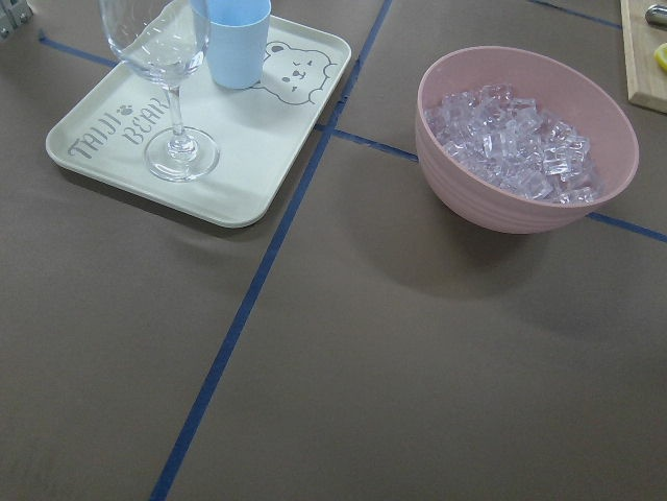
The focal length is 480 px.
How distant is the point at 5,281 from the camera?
0.385 m

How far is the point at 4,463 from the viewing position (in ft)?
1.041

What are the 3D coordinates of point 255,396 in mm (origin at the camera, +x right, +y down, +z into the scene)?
(-58, 106, 361)

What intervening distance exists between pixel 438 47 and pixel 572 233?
0.996 ft

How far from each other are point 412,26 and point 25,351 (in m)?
0.580

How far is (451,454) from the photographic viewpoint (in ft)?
1.169

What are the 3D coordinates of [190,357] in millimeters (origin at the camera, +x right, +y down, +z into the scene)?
(-110, 80, 371)

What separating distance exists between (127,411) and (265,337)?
11.1 cm

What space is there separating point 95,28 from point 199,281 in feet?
1.200

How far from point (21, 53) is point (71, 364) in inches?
14.75

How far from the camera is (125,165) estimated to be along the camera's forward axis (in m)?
0.460

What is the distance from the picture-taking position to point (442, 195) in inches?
17.09

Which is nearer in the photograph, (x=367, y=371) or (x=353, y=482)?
(x=353, y=482)

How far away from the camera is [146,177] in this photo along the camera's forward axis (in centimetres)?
45.5

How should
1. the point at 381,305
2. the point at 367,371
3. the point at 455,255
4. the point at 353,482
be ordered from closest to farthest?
the point at 353,482 < the point at 367,371 < the point at 381,305 < the point at 455,255

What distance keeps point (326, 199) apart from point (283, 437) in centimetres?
22.3

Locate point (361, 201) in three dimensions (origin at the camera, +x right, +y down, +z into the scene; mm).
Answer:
(26, -50, 474)

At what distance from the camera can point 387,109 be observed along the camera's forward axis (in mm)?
552

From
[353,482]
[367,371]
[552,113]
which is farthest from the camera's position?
[552,113]

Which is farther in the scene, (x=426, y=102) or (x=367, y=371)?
(x=426, y=102)

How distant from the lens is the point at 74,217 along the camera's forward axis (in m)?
0.424

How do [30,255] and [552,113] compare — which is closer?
[30,255]

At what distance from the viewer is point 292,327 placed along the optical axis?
39.5 cm
